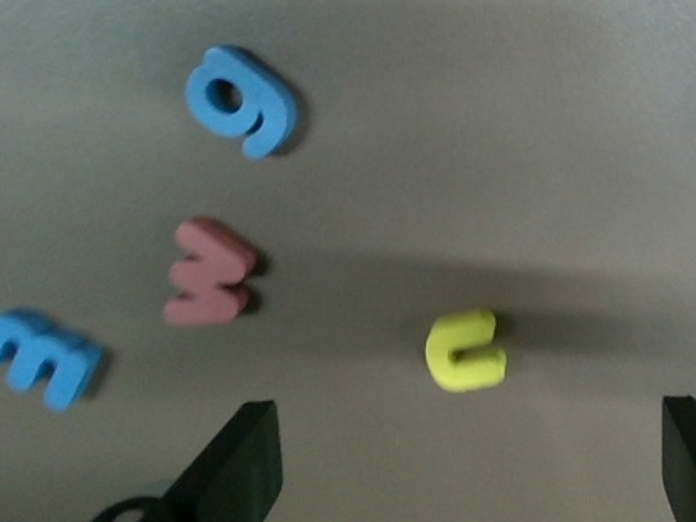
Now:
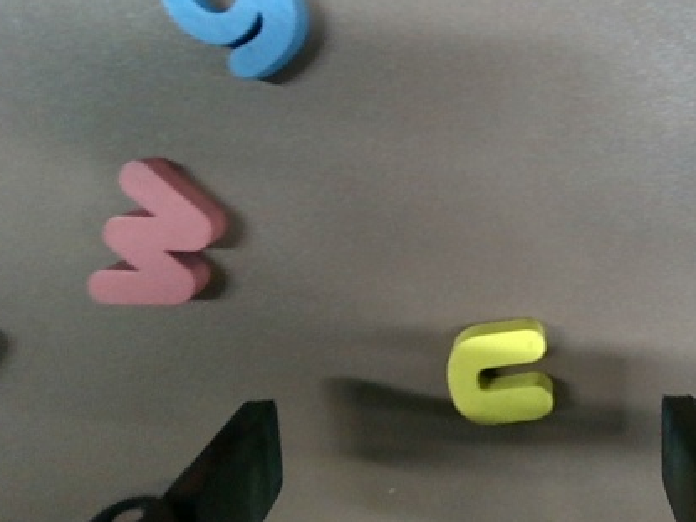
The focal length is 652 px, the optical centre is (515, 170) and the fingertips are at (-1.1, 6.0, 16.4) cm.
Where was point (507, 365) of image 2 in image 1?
[469, 347]
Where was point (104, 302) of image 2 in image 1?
[175, 325]
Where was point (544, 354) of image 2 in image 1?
[493, 338]
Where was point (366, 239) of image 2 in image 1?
[359, 259]
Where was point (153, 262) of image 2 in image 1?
[206, 294]
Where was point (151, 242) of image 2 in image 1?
[203, 280]
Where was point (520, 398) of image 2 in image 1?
[481, 371]
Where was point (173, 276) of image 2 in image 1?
[221, 302]
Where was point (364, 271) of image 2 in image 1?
[360, 283]
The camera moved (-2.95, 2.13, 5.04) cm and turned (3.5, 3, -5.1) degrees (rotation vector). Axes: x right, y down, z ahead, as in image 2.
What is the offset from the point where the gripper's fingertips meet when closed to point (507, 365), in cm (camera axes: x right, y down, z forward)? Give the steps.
Match in image 1: (469, 347)
Lens distortion: small
Without the rotation = (469, 347) rotated by (-3.5, -3, 5.1) degrees = (416, 385)
Parallax in x = 416 - 507 = -91 px
Pixels from centre = 416 - 515 = -99 px
Depth = (focal length × move right - pixels from centre × move ahead) / parallax = (652 × (-2.95) - (-99) × 5.04) / (-91) = (-1923.4 - (-498.96)) / (-91) = -1424.44 / (-91) = 15.7 cm
Right of the camera = (x - centre x) × depth / focal length = (507 - 515) × 15.7 / 652 = -0.2 cm
Down from the camera = (y - centre y) × depth / focal length = (365 - 170) × 15.7 / 652 = 4.7 cm
Offset = (right, down, depth) - fingertips = (-0.2, 4.7, 15.7) - (-1.1, 6.0, 16.4) = (0.9, -1.3, -0.7) cm
Between the fingers? maybe
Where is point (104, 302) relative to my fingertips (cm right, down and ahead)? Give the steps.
Match in image 1: (175, 325)
Lens distortion: small
Without the rotation = (175, 325) rotated by (-3.5, -3, 5.1) degrees = (110, 339)
Parallax in y = 339 - 302 = 37 px
Pixels from centre = 339 - 170 = 169 px
Depth = (focal length × move down - pixels from centre × move ahead) / parallax = (652 × 2.13 - 169 × 5.04) / 37 = (1388.76 - 851.76) / 37 = 537 / 37 = 14.5 cm
Right of the camera ≈ -9.3 cm
Down from the camera ≈ 3.0 cm
Offset = (right, down, depth) - fingertips = (-9.3, 3.0, 14.5) - (-1.1, 6.0, 16.4) = (-8.2, -3.0, -1.9) cm
Between the fingers? no
